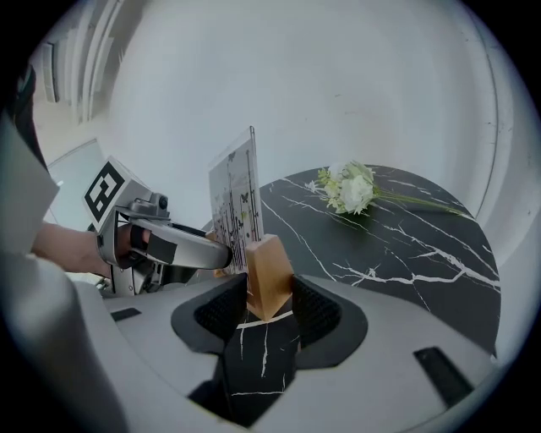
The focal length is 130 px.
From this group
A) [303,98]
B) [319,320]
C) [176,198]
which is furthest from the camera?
[176,198]

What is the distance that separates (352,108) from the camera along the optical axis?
0.364 meters

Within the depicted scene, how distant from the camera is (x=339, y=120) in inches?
16.30

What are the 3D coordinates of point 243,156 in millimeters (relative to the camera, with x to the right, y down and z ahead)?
(-24, -51, 107)

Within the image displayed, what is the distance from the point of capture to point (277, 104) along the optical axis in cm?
45.6

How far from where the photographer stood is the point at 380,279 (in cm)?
12.6

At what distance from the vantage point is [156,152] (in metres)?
0.788

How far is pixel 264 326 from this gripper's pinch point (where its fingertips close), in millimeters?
101

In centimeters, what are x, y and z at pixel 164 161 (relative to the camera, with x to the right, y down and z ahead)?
(-86.4, -42.9, 82.6)

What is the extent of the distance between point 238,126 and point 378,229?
70.1 centimetres

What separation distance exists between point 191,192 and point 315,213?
37.47 inches

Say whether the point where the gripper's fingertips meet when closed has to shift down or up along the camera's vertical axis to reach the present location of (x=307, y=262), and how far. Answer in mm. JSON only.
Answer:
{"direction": "down", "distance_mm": 27}

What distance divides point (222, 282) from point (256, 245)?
0.038 meters

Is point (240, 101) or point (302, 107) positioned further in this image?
point (240, 101)

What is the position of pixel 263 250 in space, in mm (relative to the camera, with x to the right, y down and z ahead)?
(-5, 29, 100)

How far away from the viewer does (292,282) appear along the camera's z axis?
0.339 ft

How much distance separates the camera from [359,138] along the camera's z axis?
419 mm

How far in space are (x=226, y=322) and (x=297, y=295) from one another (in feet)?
0.197

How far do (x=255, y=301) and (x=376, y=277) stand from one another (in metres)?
0.158

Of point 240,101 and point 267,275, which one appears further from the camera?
point 240,101

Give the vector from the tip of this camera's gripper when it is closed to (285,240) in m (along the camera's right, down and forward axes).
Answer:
(0.039, 0.002, 0.155)

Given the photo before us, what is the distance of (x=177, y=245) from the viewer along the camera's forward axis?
0.312 feet

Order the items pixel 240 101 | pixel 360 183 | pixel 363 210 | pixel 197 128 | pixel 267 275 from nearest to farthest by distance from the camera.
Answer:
pixel 267 275 < pixel 360 183 < pixel 363 210 < pixel 240 101 < pixel 197 128

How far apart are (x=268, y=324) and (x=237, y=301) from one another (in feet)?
0.304

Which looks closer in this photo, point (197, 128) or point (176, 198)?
point (197, 128)

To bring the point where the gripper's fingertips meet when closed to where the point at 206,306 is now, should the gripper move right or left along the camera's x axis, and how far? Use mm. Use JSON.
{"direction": "left", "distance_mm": 28}

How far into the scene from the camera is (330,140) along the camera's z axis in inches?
18.73
